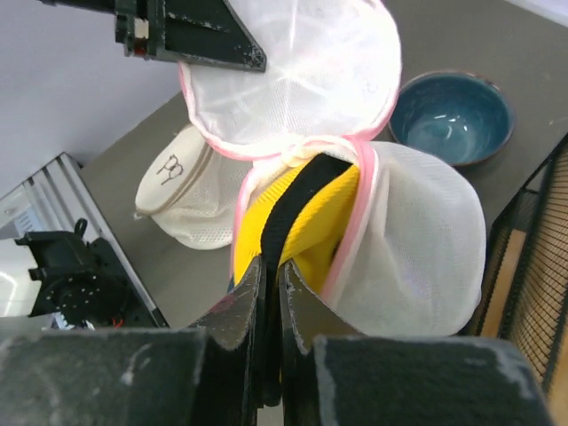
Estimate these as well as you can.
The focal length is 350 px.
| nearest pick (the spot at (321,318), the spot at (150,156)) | The spot at (321,318) |
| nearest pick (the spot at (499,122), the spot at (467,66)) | The spot at (499,122) |
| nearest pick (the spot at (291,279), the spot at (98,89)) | The spot at (291,279) |
